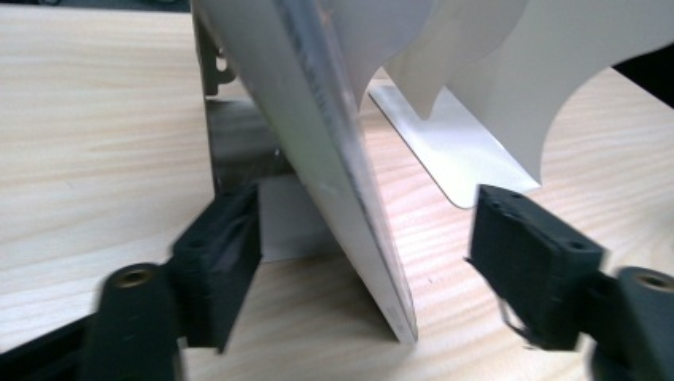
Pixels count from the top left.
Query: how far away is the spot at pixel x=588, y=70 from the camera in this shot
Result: 22 centimeters or so.
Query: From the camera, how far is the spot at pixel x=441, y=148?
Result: I'd estimate 27 centimeters.
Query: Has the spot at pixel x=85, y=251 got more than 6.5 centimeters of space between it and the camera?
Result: yes
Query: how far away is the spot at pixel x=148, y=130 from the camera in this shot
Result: The camera is 22 centimeters from the spot at pixel x=148, y=130.
